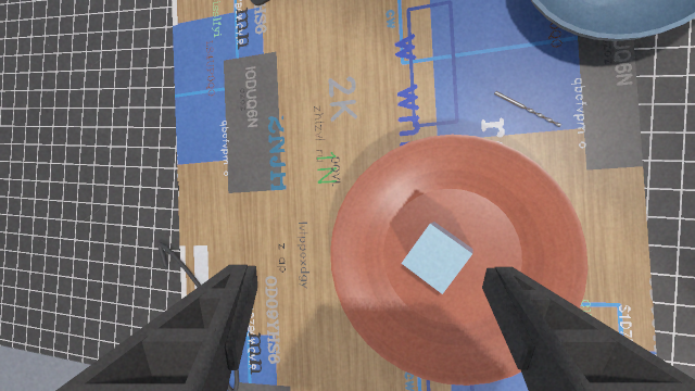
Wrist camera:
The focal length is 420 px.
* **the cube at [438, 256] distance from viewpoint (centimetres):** 31
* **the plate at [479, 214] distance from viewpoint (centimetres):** 34
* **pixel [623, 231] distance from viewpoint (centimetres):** 31
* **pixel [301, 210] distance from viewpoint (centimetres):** 38
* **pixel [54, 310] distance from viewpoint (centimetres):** 47
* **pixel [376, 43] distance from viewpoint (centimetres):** 37
